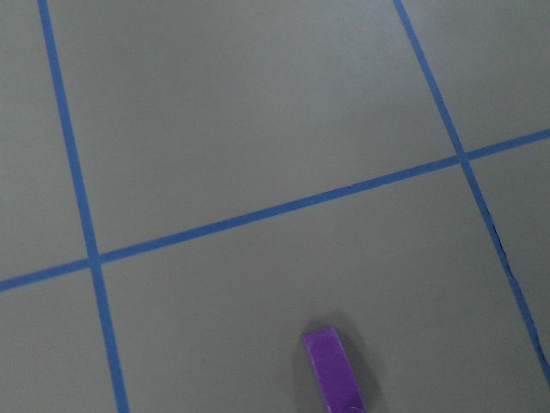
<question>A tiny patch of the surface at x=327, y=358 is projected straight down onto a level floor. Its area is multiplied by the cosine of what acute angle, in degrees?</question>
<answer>15</answer>
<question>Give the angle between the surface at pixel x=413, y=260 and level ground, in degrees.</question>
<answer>0</answer>
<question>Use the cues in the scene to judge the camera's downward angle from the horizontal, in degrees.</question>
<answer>76</answer>
